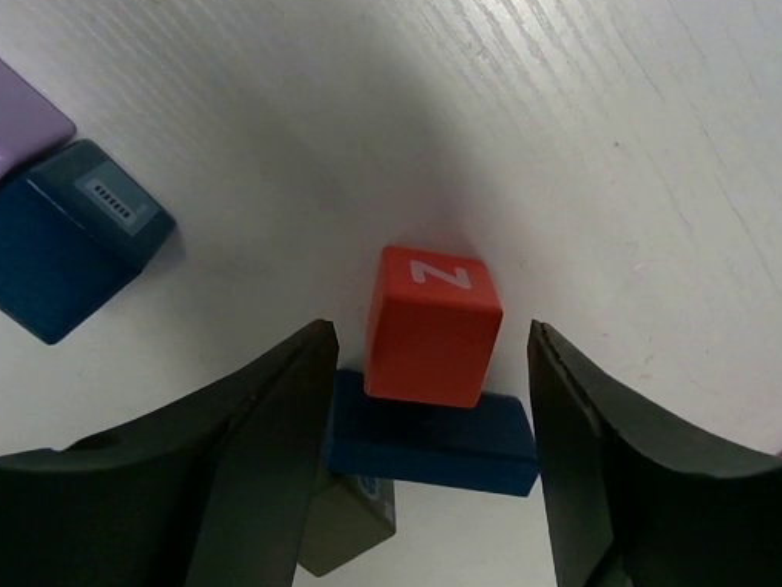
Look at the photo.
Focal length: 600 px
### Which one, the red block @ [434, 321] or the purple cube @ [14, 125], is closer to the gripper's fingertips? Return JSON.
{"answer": "red block"}

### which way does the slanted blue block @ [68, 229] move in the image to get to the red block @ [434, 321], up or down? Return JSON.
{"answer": "down"}

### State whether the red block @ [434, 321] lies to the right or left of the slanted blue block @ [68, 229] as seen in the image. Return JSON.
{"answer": "right"}

